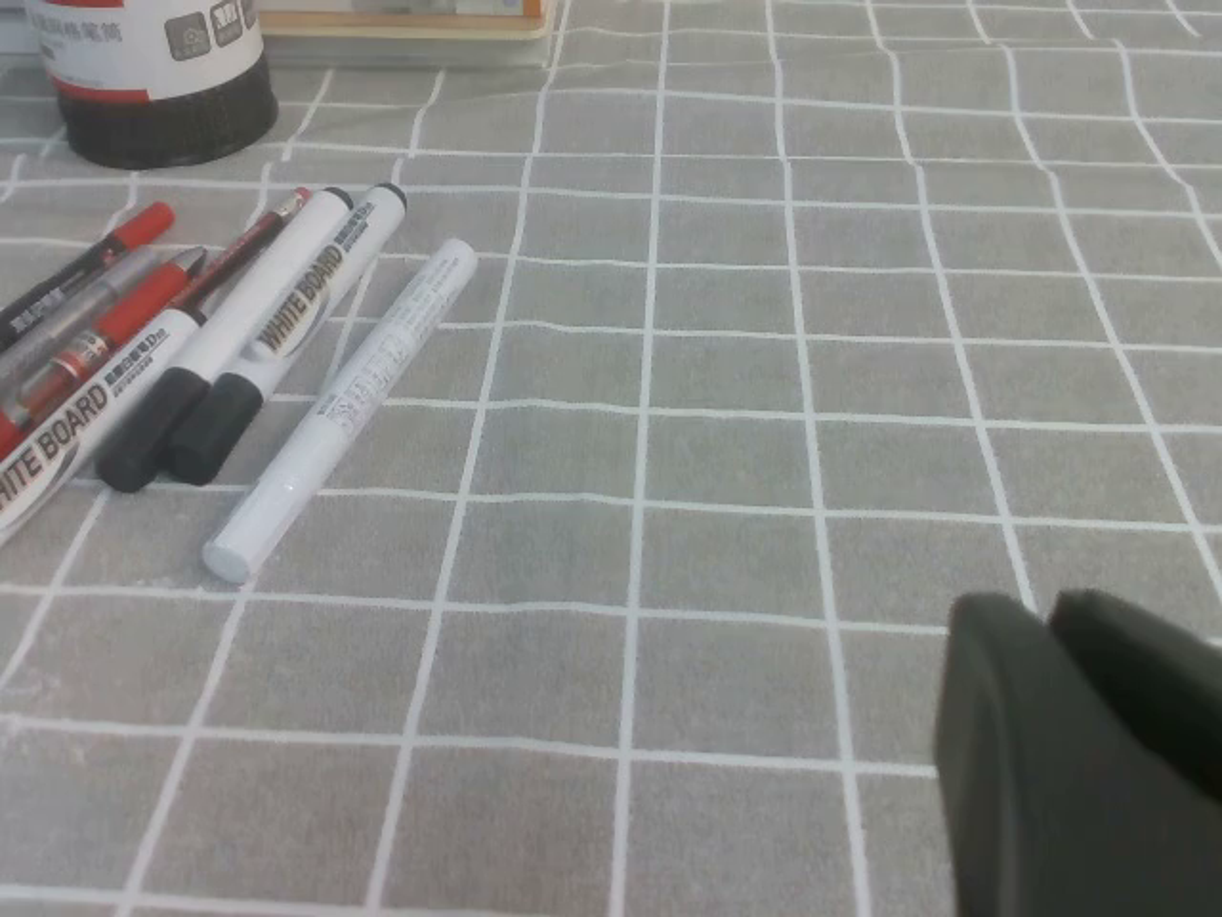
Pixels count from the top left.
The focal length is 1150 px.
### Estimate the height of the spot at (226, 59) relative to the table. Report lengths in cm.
3.4 cm

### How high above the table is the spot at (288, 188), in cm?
0.0 cm

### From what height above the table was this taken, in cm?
21.9 cm

